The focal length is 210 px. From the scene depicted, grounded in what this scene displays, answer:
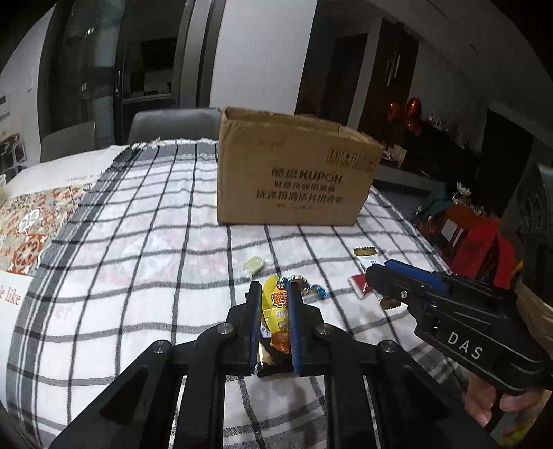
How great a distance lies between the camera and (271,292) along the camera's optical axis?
0.451 ft

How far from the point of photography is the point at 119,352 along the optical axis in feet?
0.453

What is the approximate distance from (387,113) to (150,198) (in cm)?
280.7

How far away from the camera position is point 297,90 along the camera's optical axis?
1218 mm

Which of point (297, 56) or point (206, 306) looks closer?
point (206, 306)

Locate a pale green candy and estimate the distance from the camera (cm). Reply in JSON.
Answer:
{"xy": [254, 266], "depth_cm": 24.6}

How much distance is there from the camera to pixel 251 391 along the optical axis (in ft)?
0.471

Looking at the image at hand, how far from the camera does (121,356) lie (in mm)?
136

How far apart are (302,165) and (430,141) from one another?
10.702 ft

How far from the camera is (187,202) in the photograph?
0.340 m

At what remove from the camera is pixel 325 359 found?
64 millimetres

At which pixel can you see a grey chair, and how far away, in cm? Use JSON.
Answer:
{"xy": [173, 124], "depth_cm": 62.8}

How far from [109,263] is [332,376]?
0.920ft

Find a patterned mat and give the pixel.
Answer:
[31, 221]

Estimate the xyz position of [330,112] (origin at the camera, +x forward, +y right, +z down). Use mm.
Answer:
(2845, 882, -1916)

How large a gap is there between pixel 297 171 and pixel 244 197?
0.259 feet

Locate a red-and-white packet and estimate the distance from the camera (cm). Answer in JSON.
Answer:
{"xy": [359, 285], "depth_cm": 24.4}

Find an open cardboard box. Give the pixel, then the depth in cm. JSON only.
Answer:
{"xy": [294, 172], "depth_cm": 27.0}

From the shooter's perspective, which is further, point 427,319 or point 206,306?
point 206,306

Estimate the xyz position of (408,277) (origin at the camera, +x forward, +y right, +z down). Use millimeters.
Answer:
(115, 86, 27)

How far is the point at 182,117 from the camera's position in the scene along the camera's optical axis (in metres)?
0.633

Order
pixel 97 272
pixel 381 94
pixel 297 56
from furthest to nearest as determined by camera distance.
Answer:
pixel 381 94
pixel 297 56
pixel 97 272

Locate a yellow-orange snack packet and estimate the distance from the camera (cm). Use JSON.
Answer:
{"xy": [277, 311], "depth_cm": 12.4}
